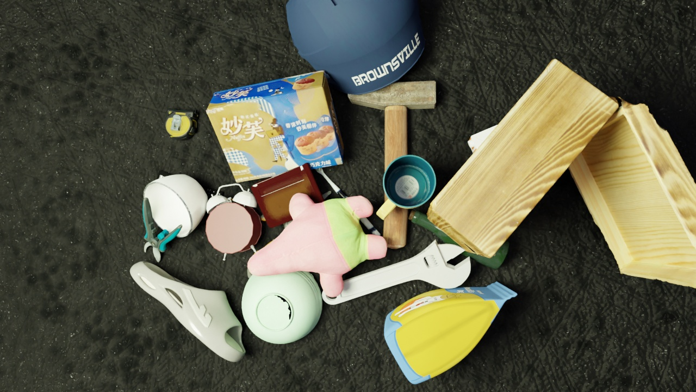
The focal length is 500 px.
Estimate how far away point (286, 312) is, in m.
0.853
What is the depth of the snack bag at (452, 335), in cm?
81.2
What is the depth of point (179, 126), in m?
0.955
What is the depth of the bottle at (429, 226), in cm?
86.4
